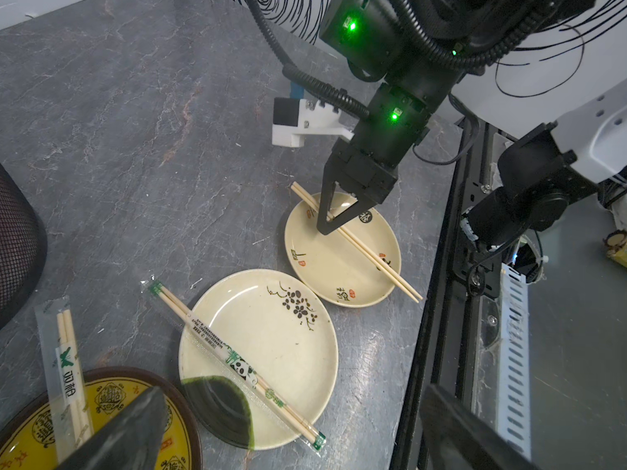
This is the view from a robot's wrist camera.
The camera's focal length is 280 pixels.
the yellow plate located at (20, 458) lateral side: Left
